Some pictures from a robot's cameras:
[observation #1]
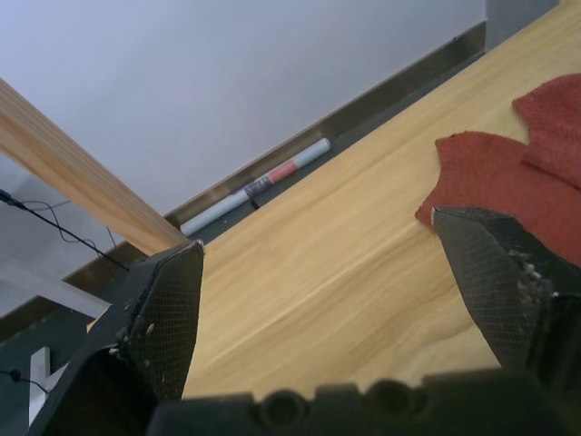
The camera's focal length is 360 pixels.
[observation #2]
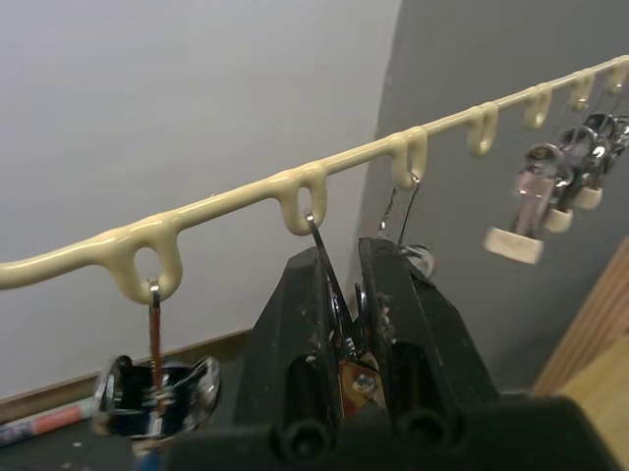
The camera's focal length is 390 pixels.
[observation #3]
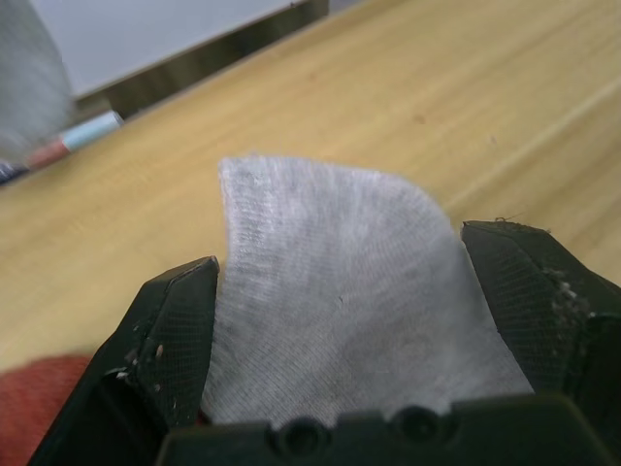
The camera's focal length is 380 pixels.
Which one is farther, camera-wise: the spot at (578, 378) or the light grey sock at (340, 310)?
the light grey sock at (340, 310)

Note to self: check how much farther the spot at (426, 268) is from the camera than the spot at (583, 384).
4.1 cm

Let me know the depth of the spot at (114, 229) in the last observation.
14.2 cm

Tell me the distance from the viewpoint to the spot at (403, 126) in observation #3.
16.4 cm

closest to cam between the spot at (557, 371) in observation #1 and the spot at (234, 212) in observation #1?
the spot at (557, 371) in observation #1

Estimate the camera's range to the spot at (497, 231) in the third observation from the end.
7.6 cm

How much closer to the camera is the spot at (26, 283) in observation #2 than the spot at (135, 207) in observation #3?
6.5 cm

